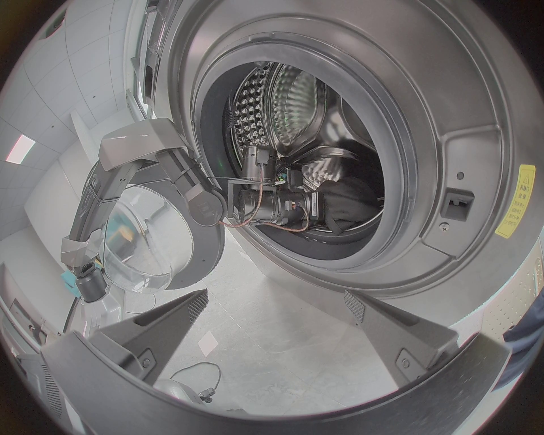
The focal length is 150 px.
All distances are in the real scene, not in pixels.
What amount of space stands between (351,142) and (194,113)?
340mm

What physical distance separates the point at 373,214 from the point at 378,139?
18.5 centimetres

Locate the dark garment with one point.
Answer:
[354, 204]

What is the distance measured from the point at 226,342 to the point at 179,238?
1.498 feet

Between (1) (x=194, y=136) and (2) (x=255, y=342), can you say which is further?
(2) (x=255, y=342)

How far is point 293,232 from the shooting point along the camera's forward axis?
12.82 inches

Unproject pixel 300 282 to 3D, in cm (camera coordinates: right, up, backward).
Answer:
(7.0, -16.2, -34.5)

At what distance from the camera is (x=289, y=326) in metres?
0.432

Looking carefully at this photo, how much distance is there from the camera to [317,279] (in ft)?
0.902

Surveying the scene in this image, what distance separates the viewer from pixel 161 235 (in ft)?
0.890

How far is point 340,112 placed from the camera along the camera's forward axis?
276mm

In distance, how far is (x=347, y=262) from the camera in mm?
178

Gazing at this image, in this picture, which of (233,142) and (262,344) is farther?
(262,344)

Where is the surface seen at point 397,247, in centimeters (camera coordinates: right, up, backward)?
(11.8, -2.9, -11.2)

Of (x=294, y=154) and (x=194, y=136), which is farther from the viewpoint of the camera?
(x=294, y=154)

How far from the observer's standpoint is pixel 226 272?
2.496ft

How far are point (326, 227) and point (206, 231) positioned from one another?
0.927 ft

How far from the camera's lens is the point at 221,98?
6.53 inches

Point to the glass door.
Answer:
(148,238)
